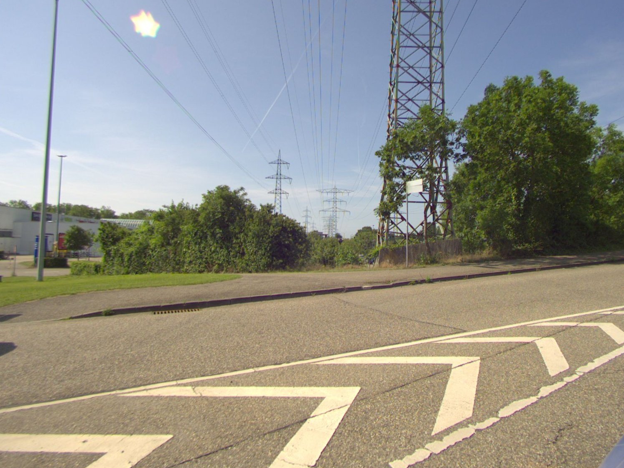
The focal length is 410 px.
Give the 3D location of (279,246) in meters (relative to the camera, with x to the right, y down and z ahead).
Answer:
(-1.58, 0.57, 20.20)

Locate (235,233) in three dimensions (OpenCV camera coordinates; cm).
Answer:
(-397, -3, 2154)

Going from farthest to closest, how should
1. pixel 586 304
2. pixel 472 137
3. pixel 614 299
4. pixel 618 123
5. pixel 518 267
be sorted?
1. pixel 618 123
2. pixel 472 137
3. pixel 518 267
4. pixel 614 299
5. pixel 586 304

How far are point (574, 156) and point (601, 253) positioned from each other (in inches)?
182

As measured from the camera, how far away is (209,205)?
21.7 metres

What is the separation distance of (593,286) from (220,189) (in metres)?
17.0

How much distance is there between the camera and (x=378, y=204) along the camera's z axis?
1764cm

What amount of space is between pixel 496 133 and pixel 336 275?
10260 millimetres

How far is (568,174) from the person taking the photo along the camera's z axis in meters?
19.5

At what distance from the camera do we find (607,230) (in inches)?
863

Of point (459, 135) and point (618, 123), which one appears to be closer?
point (459, 135)

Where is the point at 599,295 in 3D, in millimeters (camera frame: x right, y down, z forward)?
(6325, 1304, 9227)

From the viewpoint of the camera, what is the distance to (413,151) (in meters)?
18.4

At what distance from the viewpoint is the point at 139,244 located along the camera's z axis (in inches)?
1123

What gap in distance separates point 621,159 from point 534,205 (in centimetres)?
1009

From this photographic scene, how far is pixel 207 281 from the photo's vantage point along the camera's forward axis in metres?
13.3

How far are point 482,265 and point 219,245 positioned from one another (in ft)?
43.1

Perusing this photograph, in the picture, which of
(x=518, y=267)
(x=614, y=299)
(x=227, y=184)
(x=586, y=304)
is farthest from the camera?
(x=227, y=184)

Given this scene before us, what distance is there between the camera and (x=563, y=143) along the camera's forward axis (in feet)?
61.1

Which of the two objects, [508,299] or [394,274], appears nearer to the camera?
[508,299]

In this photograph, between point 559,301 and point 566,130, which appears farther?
point 566,130

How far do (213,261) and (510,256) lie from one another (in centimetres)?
1479

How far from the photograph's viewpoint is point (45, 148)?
2064 centimetres
